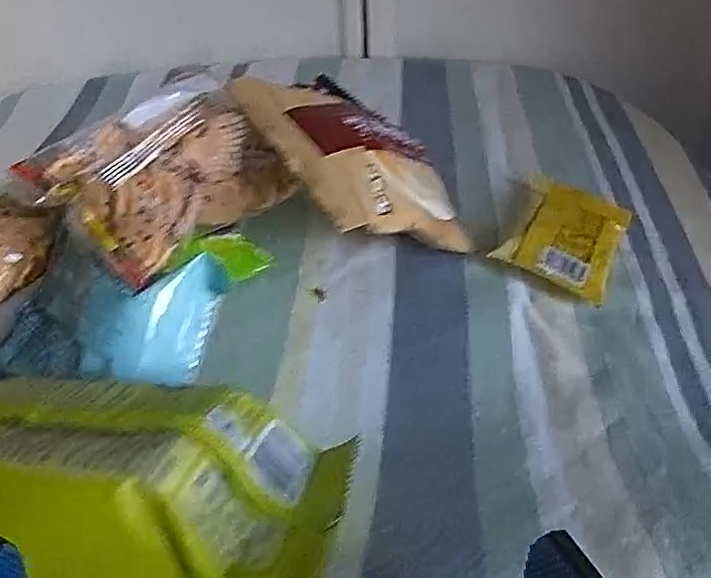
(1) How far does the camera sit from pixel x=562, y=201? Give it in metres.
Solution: Roughly 0.285 m.
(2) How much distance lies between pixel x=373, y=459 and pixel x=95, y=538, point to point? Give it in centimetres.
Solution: Close to 9.7 cm.
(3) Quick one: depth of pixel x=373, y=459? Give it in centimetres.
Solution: It's 18.7 cm away.
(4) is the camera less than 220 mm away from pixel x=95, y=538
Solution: Yes
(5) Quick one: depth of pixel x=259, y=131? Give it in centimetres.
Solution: 21.2 cm, roughly.
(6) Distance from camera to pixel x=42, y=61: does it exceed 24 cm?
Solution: Yes
